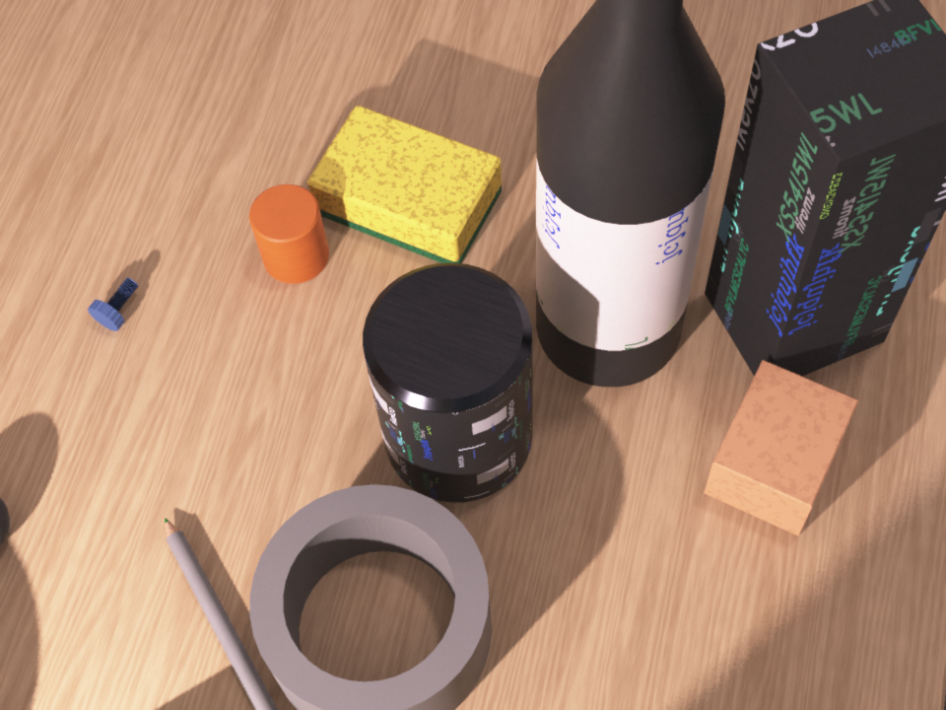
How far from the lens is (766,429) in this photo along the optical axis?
25.74 inches

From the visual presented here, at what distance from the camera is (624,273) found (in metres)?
0.61

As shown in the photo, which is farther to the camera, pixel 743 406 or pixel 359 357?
pixel 359 357

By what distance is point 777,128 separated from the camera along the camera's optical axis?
1.871ft

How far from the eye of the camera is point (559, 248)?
61.6cm

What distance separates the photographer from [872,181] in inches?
21.88

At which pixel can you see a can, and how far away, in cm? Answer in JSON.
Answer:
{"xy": [451, 380], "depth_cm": 59.1}

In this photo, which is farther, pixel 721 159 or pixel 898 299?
pixel 721 159

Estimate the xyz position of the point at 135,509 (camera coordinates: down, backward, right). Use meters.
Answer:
(0.076, -0.688, -0.167)

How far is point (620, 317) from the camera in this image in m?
0.65

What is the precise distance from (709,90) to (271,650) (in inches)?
11.74

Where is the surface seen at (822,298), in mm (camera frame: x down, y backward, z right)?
(-26, -633, 159)

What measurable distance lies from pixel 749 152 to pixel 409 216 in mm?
195

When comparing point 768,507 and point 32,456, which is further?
point 32,456

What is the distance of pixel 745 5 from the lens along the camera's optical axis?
824 mm

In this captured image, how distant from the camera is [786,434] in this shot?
0.65 meters

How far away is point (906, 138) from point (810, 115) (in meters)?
0.04

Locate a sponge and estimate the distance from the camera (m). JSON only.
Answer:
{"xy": [406, 185], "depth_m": 0.735}
